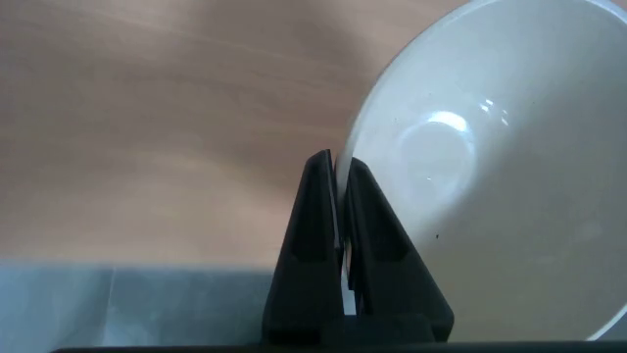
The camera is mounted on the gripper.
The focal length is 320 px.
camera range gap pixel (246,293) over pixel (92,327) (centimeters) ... 17.7
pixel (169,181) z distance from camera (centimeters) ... 19.5
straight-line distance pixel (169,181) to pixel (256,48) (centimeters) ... 10.3
